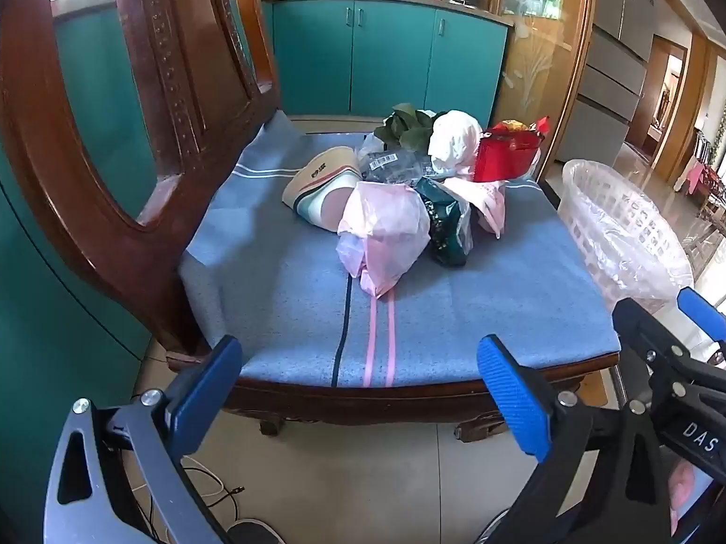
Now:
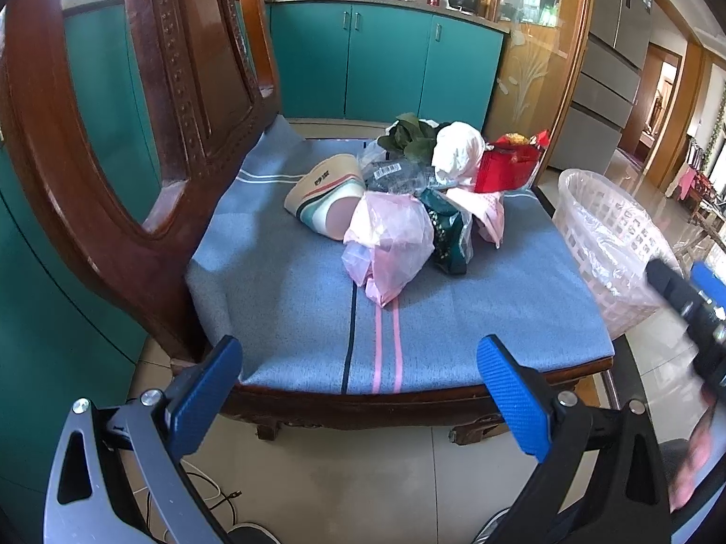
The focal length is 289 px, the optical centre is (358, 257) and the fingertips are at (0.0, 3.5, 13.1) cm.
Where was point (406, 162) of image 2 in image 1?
[403, 152]
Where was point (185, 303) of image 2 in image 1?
[179, 297]
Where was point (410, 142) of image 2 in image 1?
[406, 131]
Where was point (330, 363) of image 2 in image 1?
[322, 355]
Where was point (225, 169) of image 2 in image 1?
[220, 164]
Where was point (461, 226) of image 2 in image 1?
[458, 215]
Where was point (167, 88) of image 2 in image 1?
[159, 86]
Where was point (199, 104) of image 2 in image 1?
[193, 101]
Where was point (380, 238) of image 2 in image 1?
[373, 228]
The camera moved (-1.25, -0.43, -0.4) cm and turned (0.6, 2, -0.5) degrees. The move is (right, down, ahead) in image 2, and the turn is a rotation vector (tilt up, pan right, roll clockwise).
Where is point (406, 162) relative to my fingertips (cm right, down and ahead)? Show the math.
Match in image 1: (403, 152)
Lens distortion: small
Corrected for the turn = (403, 152) rotated by (-0.6, -2, 0.5) degrees = (393, 156)
Parallax in x = 393 - 406 = -13 px
Pixels from centre = 393 - 358 = 35 px
Depth = (focal length * move right - pixels from centre * move ahead) / parallax = (289 * (-1.25) - 35 * (-0.4)) / (-13) = (-361.25 - (-14)) / (-13) = -347.25 / (-13) = 26.7 cm
Right of the camera ~ 4.7 cm
Down from the camera ~ -9.3 cm
Offset = (right, down, depth) - fingertips = (4.7, -9.3, 26.7) - (0.0, 3.5, 13.1) = (4.7, -12.8, 13.6) cm
Between the fingers? no
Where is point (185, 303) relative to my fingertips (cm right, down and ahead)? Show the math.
Match in image 1: (179, 297)
Lens distortion: too large to triangulate
Depth by eye ~ 17.1 cm
Right of the camera ~ -11.9 cm
Down from the camera ~ 3.1 cm
Offset = (right, down, depth) - fingertips = (-11.9, 3.1, 17.1) - (0.0, 3.5, 13.1) = (-11.9, -0.4, 4.0) cm
Between the fingers? no
